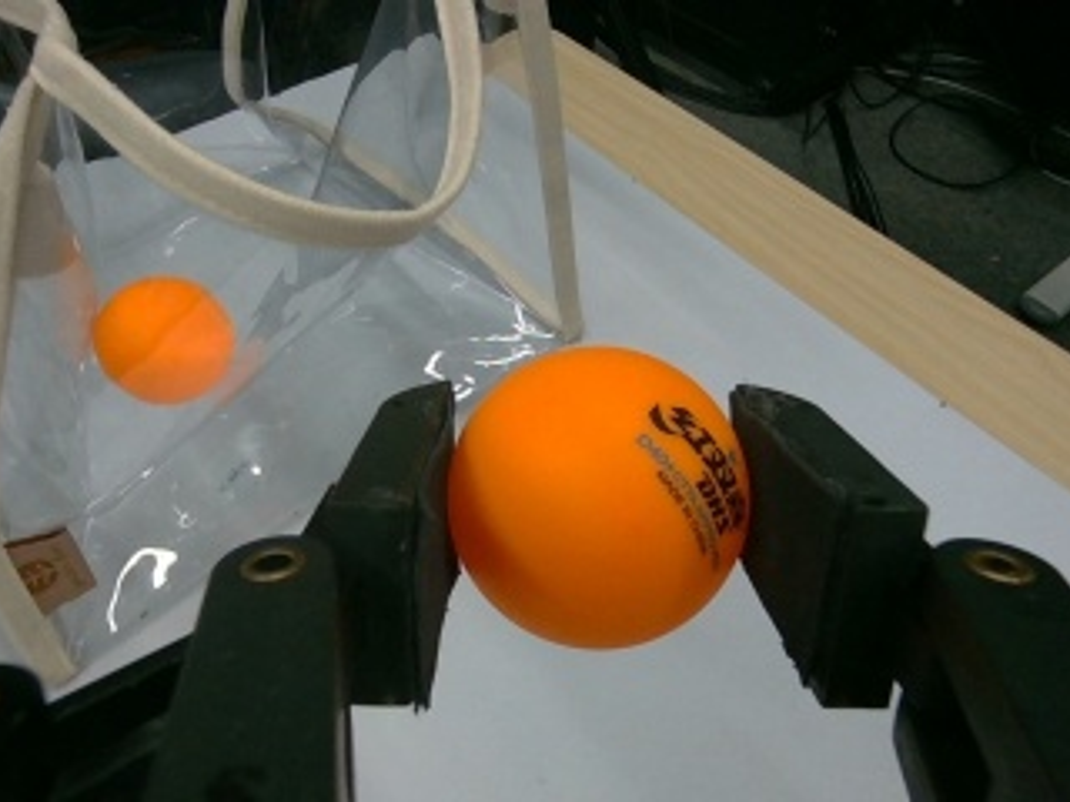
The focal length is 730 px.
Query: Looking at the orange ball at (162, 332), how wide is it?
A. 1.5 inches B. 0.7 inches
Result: A
